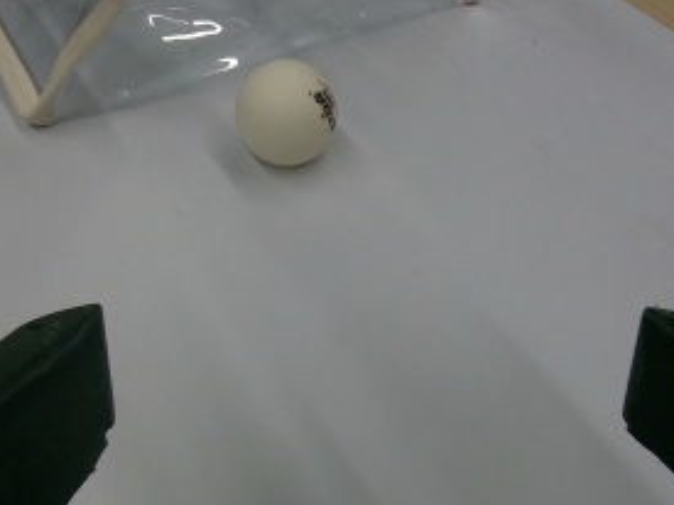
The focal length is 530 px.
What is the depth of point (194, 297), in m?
0.182
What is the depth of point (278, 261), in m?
0.193
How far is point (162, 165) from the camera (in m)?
0.215
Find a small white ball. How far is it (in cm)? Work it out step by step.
Location: (287, 111)
Endpoints: (286, 60), (286, 165)
Apparent span = 165 - 60 = 105 px
Real span ≈ 3.9 cm
Depth = focal length * real span / apparent span = 530 * 3.9 / 105 = 19.7 cm
